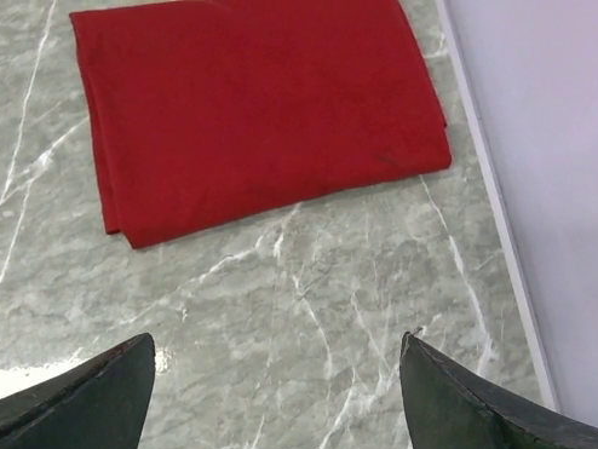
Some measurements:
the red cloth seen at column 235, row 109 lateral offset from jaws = left: 1.7 inches
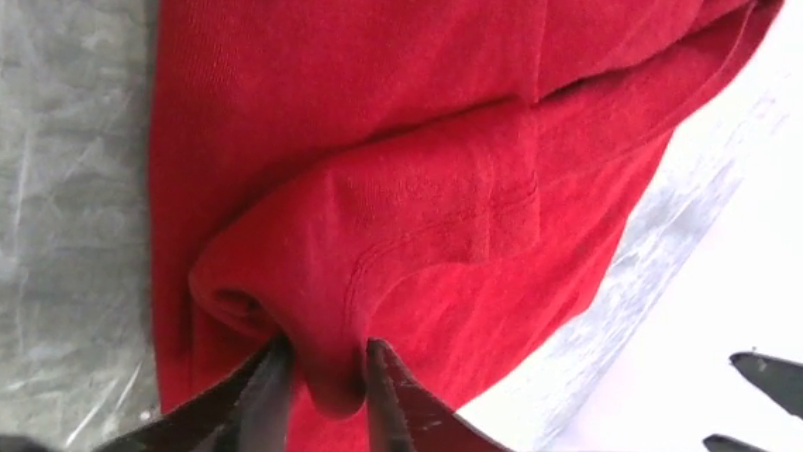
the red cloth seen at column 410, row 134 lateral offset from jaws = right: 0.9 inches
